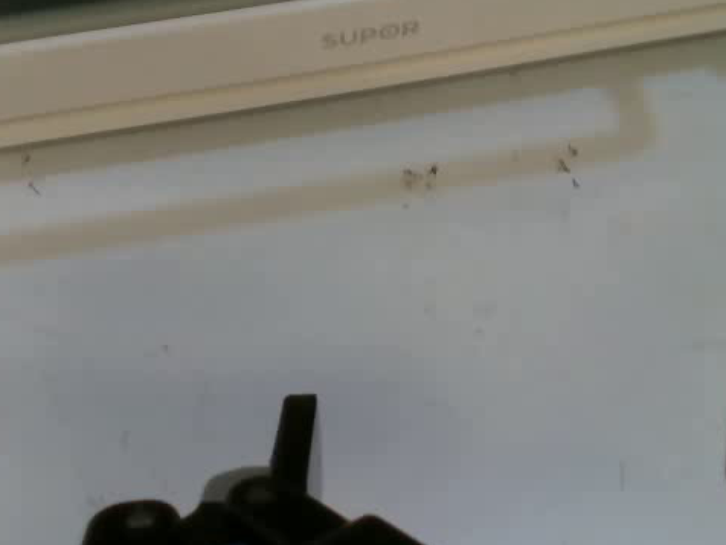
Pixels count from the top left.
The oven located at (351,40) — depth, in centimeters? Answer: roughly 42.4 cm
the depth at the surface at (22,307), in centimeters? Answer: roughly 41.7 cm
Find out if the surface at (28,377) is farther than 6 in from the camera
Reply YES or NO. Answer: YES
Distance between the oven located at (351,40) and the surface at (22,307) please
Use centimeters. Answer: roughly 19.3 cm
